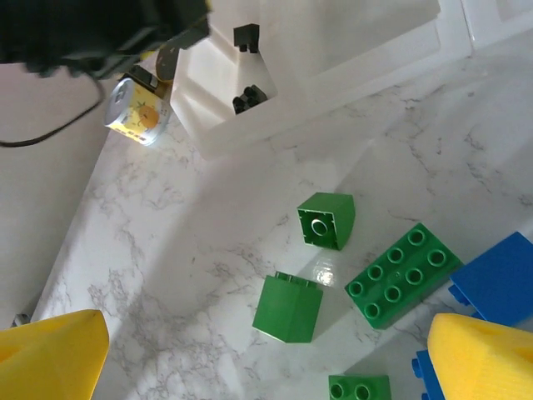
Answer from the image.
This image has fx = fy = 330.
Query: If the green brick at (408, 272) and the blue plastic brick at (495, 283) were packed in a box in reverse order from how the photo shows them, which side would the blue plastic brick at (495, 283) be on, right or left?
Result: Left.
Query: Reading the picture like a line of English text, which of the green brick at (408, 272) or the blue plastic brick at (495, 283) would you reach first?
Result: The green brick.
